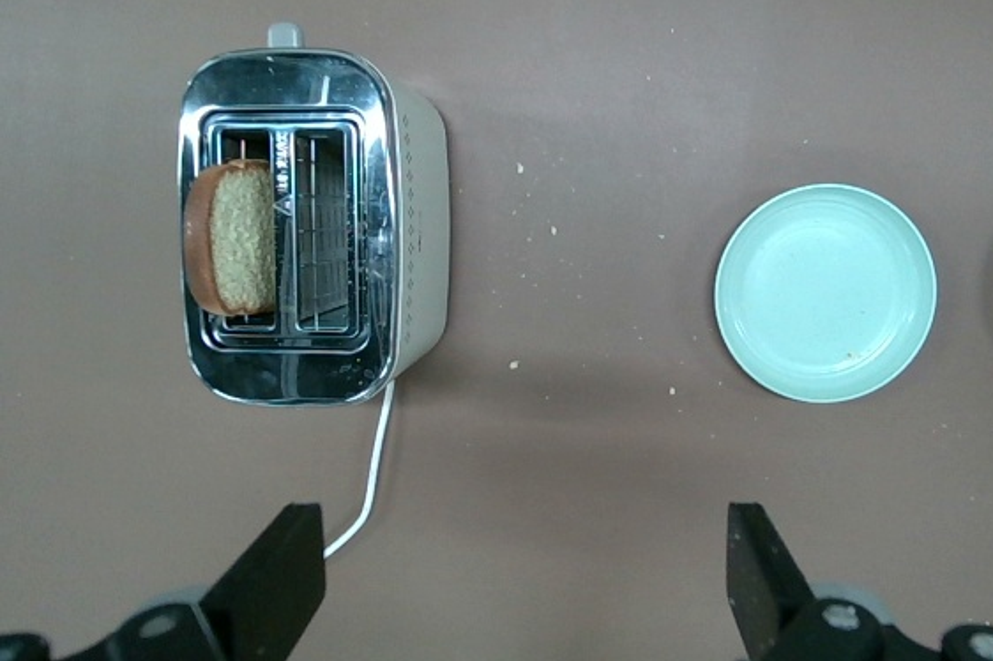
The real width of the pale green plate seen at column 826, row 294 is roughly 20.0 cm.
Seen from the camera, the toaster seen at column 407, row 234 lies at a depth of 49.1 cm.
